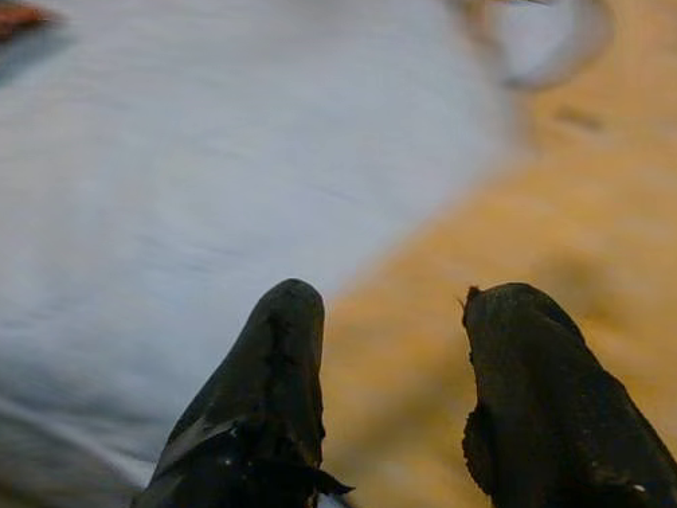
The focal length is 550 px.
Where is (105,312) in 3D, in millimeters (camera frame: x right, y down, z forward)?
(-122, 31, 287)

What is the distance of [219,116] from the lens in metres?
0.37

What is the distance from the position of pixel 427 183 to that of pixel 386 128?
6.0 centimetres

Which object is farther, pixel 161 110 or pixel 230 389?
pixel 161 110

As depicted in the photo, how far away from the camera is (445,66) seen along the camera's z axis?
399mm

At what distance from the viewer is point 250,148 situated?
34.2cm

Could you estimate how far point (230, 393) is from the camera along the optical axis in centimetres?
6.9

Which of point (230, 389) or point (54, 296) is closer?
point (230, 389)

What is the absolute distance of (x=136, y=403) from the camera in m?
0.27

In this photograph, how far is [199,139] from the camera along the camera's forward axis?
1.159 ft

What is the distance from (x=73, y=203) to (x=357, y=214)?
16.9cm

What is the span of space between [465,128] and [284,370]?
0.30 m

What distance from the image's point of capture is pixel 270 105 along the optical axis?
0.37 m

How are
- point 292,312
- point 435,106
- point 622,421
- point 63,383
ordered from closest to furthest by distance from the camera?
point 622,421
point 292,312
point 63,383
point 435,106

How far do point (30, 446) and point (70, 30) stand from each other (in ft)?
1.11

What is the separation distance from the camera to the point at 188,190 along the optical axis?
32.1cm

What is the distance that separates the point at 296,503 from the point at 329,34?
43.1 centimetres

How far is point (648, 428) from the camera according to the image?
6.3 centimetres

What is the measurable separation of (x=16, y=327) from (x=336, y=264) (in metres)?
0.18

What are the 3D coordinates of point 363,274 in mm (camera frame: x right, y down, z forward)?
(12, 10, 265)

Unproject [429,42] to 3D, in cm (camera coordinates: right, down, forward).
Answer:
(7.0, -16.5, 42.6)

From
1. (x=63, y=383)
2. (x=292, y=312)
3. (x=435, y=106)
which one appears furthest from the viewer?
(x=435, y=106)

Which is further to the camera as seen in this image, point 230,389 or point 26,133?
point 26,133
